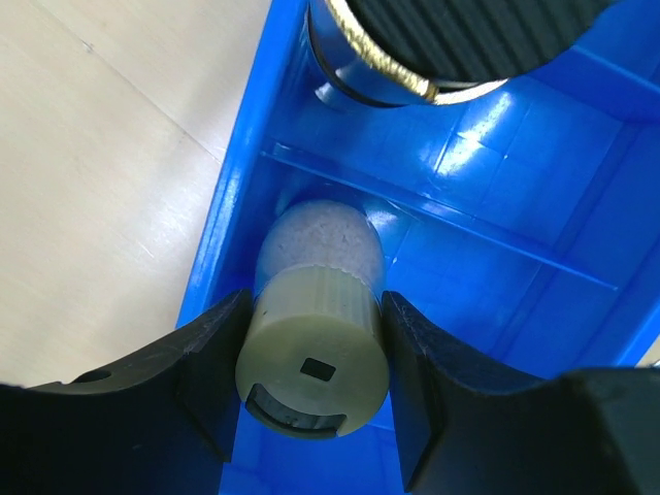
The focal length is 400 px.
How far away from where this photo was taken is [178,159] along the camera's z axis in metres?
0.221

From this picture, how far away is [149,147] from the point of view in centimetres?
21.8

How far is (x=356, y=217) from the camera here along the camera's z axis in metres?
0.180

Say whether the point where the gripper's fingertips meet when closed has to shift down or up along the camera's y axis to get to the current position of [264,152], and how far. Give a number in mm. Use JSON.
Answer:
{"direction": "up", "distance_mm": 56}

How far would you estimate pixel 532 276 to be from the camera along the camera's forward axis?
250 mm

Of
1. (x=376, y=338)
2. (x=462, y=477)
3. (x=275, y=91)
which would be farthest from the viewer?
(x=275, y=91)

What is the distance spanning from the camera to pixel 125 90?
208mm

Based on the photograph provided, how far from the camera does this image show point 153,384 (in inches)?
2.68

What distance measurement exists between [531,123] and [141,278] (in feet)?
0.798

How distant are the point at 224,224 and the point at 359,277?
2.12 inches

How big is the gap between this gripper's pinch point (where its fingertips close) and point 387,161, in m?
0.105

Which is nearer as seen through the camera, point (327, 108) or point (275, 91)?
point (275, 91)

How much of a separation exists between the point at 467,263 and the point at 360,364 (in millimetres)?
158

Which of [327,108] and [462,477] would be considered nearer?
[462,477]

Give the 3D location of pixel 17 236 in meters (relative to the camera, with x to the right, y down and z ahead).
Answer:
(-0.183, -0.010, 0.231)

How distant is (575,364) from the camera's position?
0.200 meters

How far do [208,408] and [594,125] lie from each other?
24.2 centimetres

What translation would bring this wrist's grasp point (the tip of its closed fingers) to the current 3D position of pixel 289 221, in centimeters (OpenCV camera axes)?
(-1.3, -3.0, 2.6)

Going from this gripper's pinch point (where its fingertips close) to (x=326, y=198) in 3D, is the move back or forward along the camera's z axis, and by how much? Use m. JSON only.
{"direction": "forward", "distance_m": 0.079}

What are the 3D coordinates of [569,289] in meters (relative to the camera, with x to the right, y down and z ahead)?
(0.131, 0.020, 0.221)

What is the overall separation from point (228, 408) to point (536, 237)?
20.6 centimetres

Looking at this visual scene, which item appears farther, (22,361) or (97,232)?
(22,361)

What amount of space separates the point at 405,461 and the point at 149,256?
0.198 m

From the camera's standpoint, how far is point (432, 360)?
8.1 centimetres

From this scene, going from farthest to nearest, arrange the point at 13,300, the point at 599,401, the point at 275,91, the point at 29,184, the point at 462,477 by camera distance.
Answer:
1. the point at 13,300
2. the point at 29,184
3. the point at 275,91
4. the point at 462,477
5. the point at 599,401

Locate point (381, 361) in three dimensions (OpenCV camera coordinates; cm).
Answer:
(1.3, 3.0, 11.1)

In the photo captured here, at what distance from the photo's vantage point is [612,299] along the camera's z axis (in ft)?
0.631
